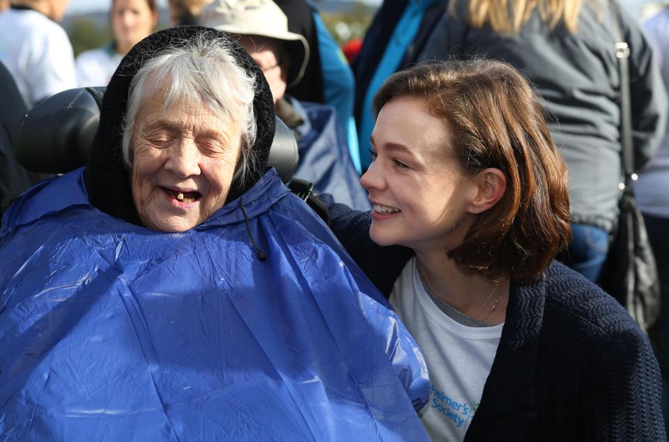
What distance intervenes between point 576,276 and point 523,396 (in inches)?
14.7

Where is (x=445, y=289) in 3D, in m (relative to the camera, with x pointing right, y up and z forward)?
(0.32, -0.20, 2.31)

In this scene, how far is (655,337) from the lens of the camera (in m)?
3.56

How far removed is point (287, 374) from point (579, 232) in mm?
1709

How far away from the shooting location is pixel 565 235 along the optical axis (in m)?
2.23

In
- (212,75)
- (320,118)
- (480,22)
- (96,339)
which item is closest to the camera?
(96,339)

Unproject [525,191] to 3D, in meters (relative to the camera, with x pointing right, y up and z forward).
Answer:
(0.51, 0.08, 2.14)

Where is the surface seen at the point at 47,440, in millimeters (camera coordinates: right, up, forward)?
(-603, -461, 1675)

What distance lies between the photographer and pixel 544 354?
2.06 meters

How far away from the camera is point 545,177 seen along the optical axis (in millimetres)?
2162

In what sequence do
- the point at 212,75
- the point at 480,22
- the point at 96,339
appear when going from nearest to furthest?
1. the point at 96,339
2. the point at 212,75
3. the point at 480,22

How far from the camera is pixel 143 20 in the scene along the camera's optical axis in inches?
207

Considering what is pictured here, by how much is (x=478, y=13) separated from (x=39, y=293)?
2.03 metres

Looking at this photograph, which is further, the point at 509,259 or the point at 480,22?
the point at 480,22

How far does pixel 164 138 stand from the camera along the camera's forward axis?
2281mm

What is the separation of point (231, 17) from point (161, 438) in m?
2.19

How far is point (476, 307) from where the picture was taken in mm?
2266

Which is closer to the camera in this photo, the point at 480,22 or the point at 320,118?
the point at 480,22

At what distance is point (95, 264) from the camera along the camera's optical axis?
2156 mm

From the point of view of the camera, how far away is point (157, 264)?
7.11ft

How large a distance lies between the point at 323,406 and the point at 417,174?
685 millimetres

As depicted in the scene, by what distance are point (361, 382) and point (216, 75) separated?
978mm

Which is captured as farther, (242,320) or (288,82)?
(288,82)
